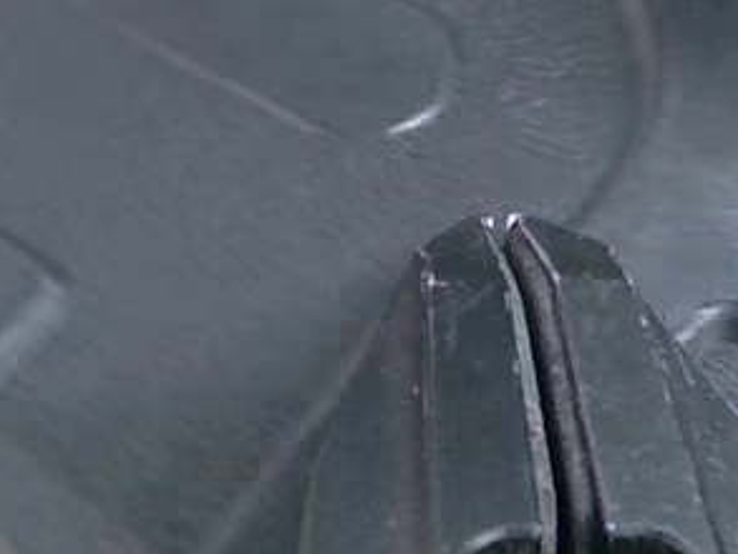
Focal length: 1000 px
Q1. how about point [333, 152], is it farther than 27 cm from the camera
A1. No.

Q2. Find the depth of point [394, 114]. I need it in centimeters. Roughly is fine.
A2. 13

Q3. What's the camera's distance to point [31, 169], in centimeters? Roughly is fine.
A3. 13

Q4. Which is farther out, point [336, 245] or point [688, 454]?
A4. point [336, 245]

